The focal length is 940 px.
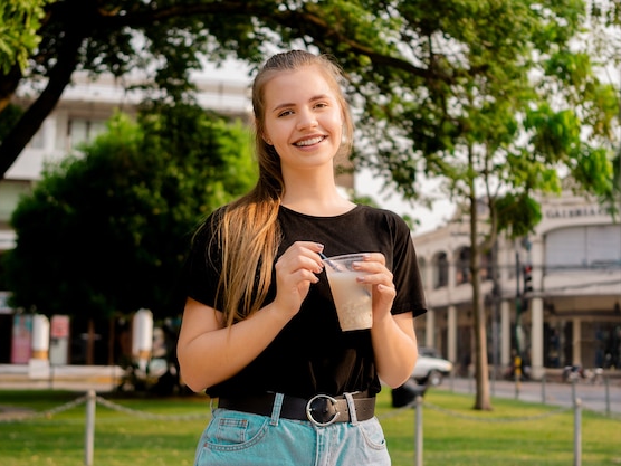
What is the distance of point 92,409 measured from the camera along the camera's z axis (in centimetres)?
1166

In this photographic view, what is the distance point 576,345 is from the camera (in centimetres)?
4681

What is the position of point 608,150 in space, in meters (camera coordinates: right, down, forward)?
(5.09, -1.41, 16.13)

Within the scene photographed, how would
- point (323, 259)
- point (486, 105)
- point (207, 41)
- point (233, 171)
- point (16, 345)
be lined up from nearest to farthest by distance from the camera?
point (323, 259), point (486, 105), point (207, 41), point (233, 171), point (16, 345)

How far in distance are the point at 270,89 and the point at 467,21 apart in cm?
1030

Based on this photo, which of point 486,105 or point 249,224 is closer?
point 249,224

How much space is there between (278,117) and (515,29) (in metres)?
10.3

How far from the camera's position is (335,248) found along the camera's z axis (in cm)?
246

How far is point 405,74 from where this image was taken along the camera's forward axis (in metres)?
14.1

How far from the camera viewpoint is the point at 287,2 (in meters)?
12.9

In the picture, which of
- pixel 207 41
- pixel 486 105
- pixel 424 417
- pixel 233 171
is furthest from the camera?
pixel 233 171

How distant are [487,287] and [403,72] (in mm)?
41332

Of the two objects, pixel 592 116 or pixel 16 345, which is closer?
pixel 592 116

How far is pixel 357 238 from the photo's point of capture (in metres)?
2.49

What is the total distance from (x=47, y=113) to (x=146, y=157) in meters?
6.21

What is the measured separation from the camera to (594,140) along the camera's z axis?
51.6 ft

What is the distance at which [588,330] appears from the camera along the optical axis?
46844 mm

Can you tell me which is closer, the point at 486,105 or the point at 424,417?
the point at 486,105

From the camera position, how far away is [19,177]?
140 ft

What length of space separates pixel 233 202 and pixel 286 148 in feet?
0.69

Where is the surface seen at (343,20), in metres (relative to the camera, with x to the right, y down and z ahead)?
(0.44, -2.84, 12.63)

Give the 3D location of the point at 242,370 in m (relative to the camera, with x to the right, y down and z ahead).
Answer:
(-0.17, 0.34, 2.35)

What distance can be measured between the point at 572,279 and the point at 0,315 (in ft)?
90.5
